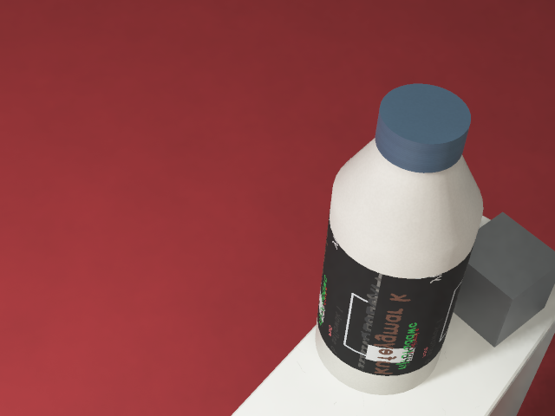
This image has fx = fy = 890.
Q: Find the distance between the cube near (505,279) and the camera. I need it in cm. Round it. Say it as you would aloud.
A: Thirty-seven centimetres
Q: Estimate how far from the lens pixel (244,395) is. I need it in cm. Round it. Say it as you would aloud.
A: Sixty-one centimetres
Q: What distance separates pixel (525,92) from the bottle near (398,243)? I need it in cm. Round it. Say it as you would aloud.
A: Fifty-eight centimetres
